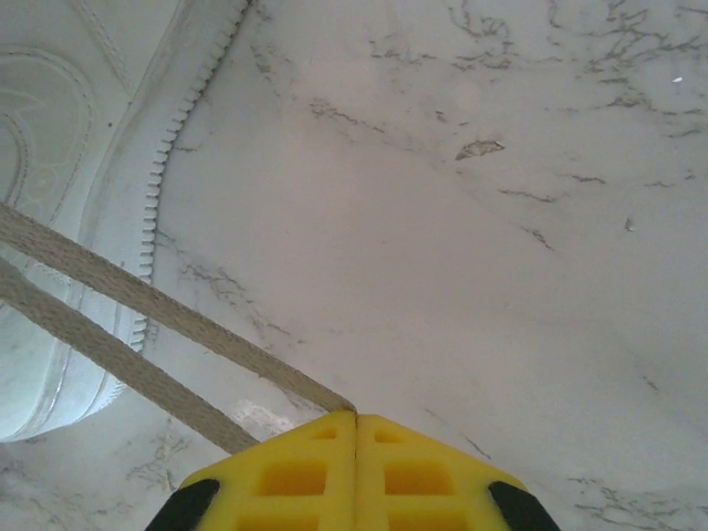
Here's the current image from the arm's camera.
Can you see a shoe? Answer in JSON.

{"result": true}

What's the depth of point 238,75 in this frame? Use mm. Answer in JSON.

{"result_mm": 170}

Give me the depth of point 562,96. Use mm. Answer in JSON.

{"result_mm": 129}

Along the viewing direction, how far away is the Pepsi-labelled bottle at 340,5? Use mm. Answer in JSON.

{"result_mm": null}

